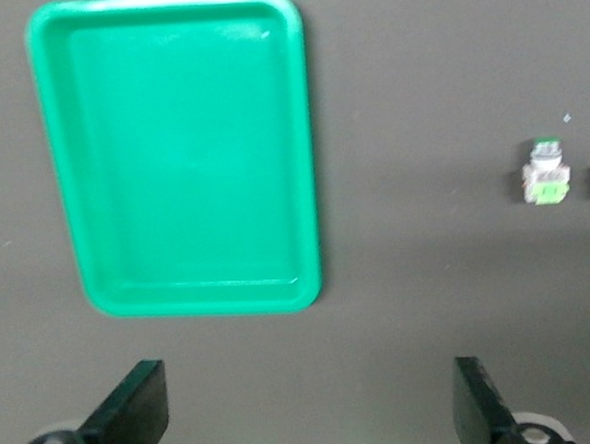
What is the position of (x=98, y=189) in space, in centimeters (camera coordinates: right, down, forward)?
(-21.4, -3.6, 56.5)

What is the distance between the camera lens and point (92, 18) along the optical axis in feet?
1.625

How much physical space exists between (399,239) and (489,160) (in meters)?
0.129

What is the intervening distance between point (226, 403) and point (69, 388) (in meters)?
0.203

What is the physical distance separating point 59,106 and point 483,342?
1.747ft

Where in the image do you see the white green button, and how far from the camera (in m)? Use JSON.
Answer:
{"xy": [547, 172], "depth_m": 0.466}

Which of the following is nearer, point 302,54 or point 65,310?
point 302,54

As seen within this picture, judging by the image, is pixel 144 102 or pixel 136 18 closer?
pixel 136 18

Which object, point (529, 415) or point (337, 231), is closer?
point (337, 231)

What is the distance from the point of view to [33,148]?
0.561 m

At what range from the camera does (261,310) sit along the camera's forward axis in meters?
0.567

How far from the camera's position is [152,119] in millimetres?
533

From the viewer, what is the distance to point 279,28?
1.561ft

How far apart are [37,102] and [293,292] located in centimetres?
34.0

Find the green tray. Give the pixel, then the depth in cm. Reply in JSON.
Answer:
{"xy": [185, 147], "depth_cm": 53.8}

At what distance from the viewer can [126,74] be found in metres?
0.520

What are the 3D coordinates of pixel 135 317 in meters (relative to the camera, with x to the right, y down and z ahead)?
(-0.190, 0.114, 0.618)

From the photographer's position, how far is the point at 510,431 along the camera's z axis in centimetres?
10.7

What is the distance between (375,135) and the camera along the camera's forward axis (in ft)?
1.661
